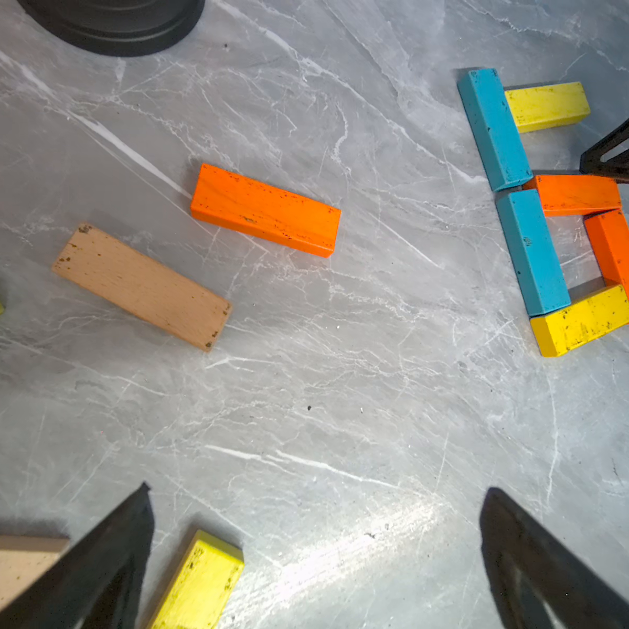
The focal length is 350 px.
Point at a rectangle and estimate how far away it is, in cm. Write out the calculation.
Position in the image: (98, 263)
Endpoints: (129, 311), (156, 261)
Size in pixels = √((156 − 129)² + (311 − 261)²) = 57 px
Physical size ≈ 2.9 cm
Depth = focal length × physical size / size in pixels = 350 × 2.9 / 57 = 17.8 cm
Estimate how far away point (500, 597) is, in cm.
8.8
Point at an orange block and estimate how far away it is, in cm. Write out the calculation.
Position in the image: (234, 202)
Endpoints: (195, 189), (337, 232)
Size in pixels = √((337 − 195)² + (232 − 189)²) = 148 px
Physical size ≈ 8.7 cm
Depth = focal length × physical size / size in pixels = 350 × 8.7 / 148 = 20.6 cm
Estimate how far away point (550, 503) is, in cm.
25.5
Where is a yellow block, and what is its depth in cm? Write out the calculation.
Position in the image: (577, 324)
Endpoints: (575, 303), (590, 340)
Size in pixels = √((590 − 575)² + (340 − 303)²) = 40 px
Physical size ≈ 2.9 cm
Depth = focal length × physical size / size in pixels = 350 × 2.9 / 40 = 25.4 cm
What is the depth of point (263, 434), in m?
0.21
